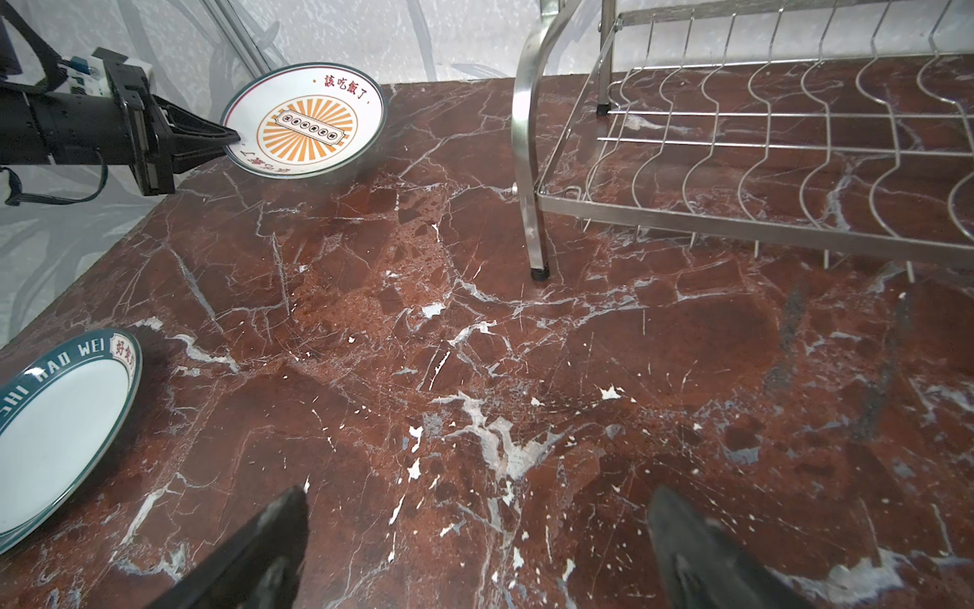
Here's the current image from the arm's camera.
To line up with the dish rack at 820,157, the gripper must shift right.
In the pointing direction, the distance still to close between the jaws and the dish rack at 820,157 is 26 centimetres.
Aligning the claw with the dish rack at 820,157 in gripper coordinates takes 30 centimetres to the right and 6 centimetres up.
